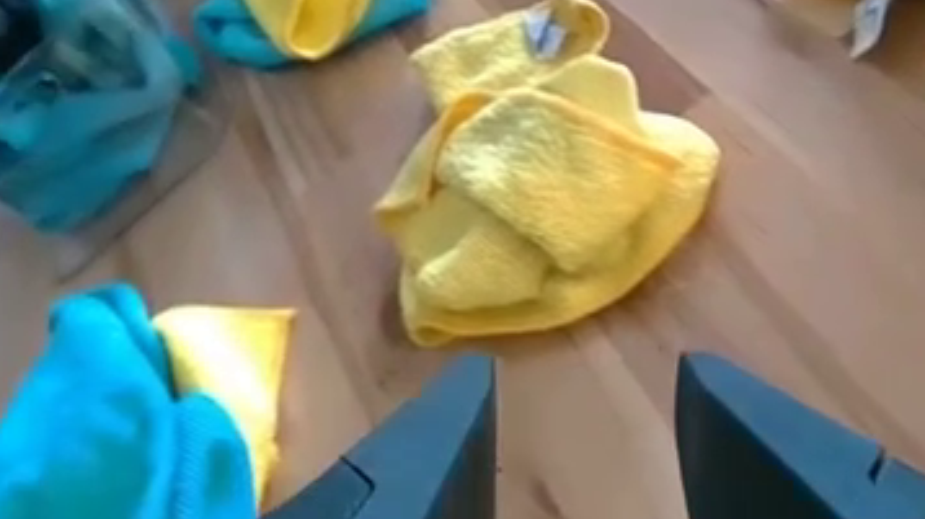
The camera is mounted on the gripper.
Of the yellow towel seen at (541, 205) and the small yellow cloth seen at (226, 342), the shallower in depth is the yellow towel.
To fit around the yellow towel seen at (541, 205), the fingers should spread 13 cm.
In this image, the depth of the teal microfiber towel seen at (109, 478) is roughly 30 cm.
